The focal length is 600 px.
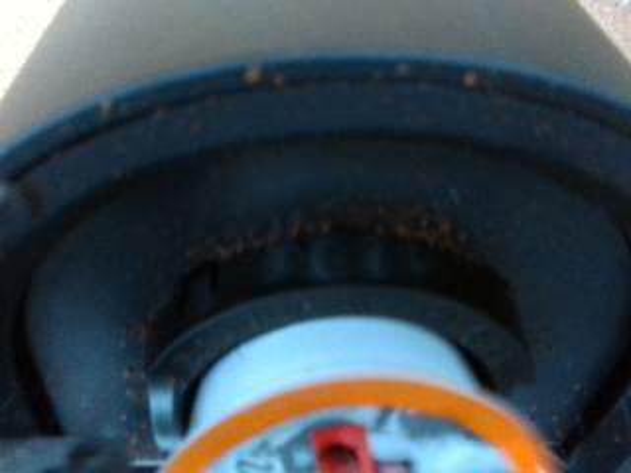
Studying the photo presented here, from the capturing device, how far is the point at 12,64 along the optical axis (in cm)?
34.0

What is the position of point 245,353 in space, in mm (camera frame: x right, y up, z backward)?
(-10, -15, -79)

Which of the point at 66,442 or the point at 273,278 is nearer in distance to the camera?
the point at 273,278

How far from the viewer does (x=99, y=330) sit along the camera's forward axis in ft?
0.288

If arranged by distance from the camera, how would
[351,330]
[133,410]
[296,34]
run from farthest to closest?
[133,410], [351,330], [296,34]

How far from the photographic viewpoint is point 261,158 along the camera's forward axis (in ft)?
0.223

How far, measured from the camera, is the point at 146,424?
4.18 inches

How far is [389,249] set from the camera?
0.076m

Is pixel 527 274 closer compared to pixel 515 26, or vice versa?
pixel 515 26

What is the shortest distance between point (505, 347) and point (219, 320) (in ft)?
0.126

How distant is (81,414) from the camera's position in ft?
0.338

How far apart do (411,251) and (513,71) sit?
0.097 feet

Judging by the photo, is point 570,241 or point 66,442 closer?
point 570,241

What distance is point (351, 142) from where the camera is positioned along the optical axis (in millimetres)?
67

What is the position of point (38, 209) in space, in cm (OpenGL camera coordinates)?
(-2.9, 0.3, -6.1)

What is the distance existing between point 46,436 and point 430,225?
74mm

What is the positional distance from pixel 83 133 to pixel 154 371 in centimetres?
3.9

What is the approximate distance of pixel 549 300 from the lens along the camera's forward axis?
0.088 m

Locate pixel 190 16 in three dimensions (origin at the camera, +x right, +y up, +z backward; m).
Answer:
(-0.014, 0.022, -0.061)

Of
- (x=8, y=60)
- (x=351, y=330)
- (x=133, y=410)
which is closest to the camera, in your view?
(x=351, y=330)

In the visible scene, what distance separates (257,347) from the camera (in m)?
0.078

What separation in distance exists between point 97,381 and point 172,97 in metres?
0.060

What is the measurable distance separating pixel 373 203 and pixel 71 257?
3.8 cm
